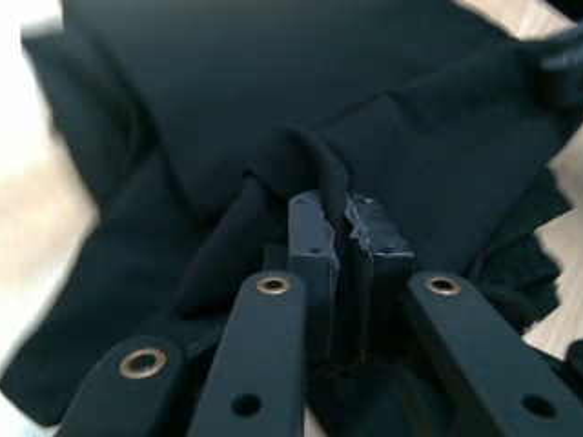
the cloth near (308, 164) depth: 0.144 m
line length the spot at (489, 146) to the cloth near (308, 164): 0.106 m
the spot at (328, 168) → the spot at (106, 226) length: 0.100 m
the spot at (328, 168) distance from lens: 0.130 m
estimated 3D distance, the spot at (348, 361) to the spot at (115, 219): 0.123 m
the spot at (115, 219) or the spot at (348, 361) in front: the spot at (348, 361)
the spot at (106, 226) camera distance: 0.167 m
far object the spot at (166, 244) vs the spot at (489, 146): the spot at (489, 146)
